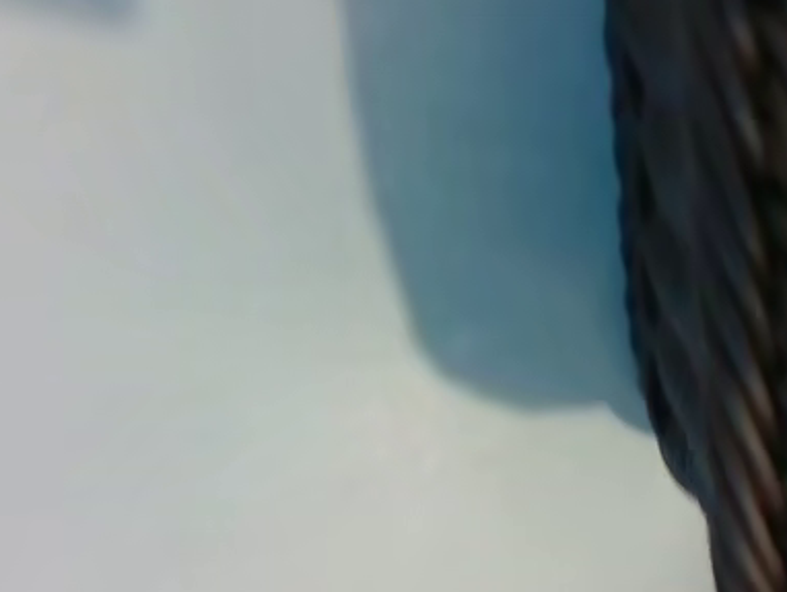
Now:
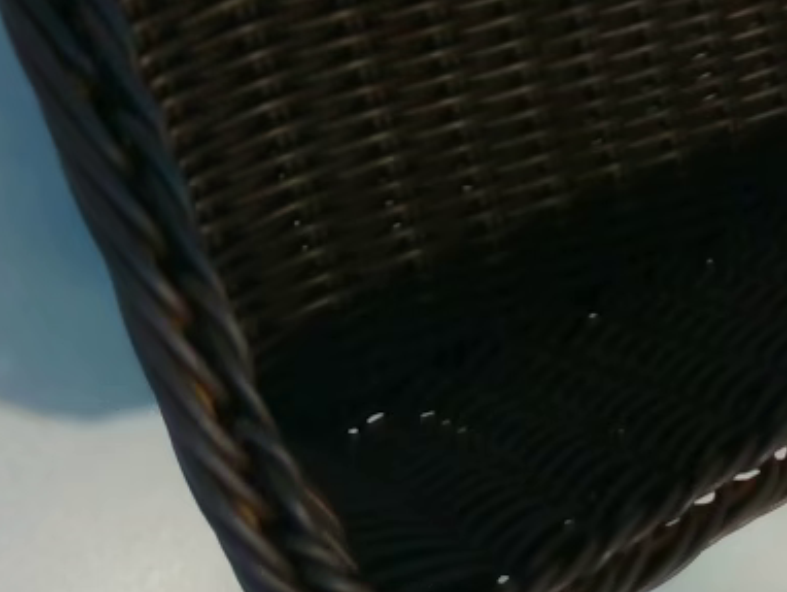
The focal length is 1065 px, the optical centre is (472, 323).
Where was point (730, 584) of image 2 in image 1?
out of view
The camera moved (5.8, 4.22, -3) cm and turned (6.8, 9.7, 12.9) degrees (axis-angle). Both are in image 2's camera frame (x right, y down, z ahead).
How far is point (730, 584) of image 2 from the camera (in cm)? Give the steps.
In image 1: out of view, so can't triangulate
Estimated depth ≈ 24.4 cm
